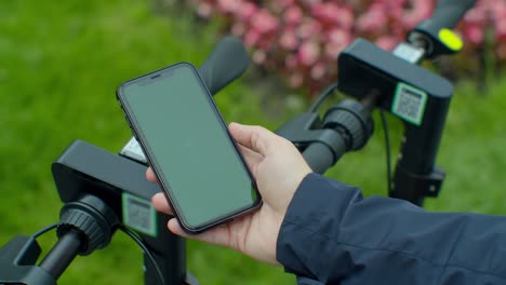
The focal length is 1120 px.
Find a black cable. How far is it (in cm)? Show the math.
Position in the image: (387, 149)
Edge pixels: (381, 109), (390, 192)
Size in the image = √((390 - 381)² + (192 - 109)²) = 83 px
Physical size ≈ 9.4 cm
Depth = focal length · physical size / size in the image = 1120 · 9.4 / 83 = 126.8 cm
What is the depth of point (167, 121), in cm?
107.9
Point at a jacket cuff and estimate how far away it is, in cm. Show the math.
Position in the image: (313, 226)
Edge pixels: (294, 273), (331, 179)
Size in the image = √((331 - 294)² + (273 - 179)²) = 101 px
Physical size ≈ 9.5 cm
Depth = focal length · physical size / size in the image = 1120 · 9.5 / 101 = 105.3 cm
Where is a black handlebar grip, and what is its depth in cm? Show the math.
Position in the image: (224, 64)
Edge pixels: (208, 87), (241, 41)
Size in the image = √((241 - 208)² + (87 - 41)²) = 57 px
Physical size ≈ 5.8 cm
Depth = focal length · physical size / size in the image = 1120 · 5.8 / 57 = 114.0 cm
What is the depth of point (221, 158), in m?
1.086
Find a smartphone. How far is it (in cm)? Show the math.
Position in the image: (188, 147)
Edge pixels: (149, 73), (229, 218)
Size in the image = √((229 - 149)² + (218 - 73)²) = 166 px
Physical size ≈ 16.0 cm
Depth = focal length · physical size / size in the image = 1120 · 16.0 / 166 = 108.0 cm
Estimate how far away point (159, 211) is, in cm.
102.4
